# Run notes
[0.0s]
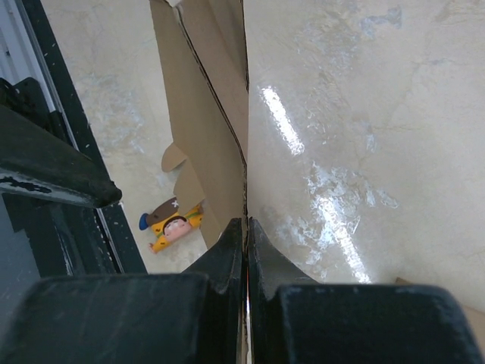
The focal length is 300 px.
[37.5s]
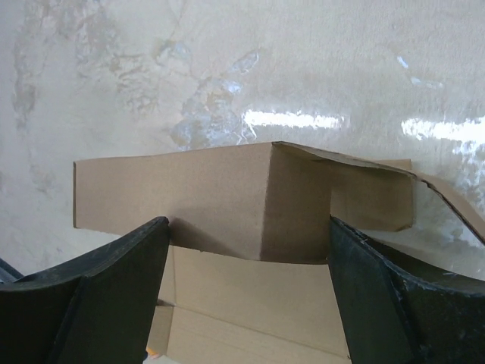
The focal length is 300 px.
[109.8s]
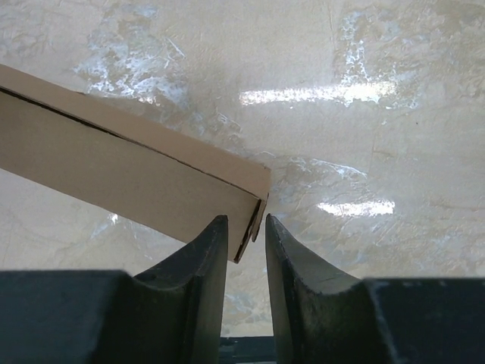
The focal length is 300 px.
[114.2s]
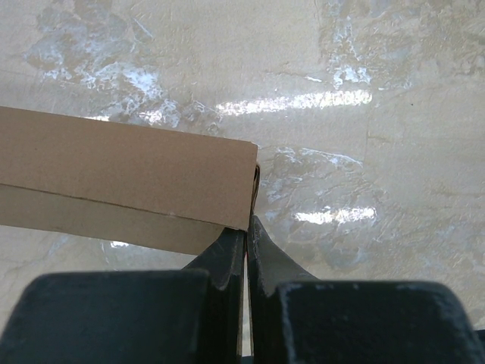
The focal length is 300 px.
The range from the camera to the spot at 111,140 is 0.14 meters.
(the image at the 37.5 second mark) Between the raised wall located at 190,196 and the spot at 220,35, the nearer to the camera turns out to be the raised wall located at 190,196.
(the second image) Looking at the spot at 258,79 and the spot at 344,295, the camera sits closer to the spot at 344,295.
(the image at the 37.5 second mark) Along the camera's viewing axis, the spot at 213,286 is 0.27 meters out.
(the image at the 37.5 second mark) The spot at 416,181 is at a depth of 0.18 meters.
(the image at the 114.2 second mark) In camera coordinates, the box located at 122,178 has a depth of 0.13 meters.
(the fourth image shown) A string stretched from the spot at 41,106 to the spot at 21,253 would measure 0.12 meters.
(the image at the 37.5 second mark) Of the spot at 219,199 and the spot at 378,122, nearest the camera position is the spot at 219,199.
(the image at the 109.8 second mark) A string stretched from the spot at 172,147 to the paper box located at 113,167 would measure 0.04 meters.
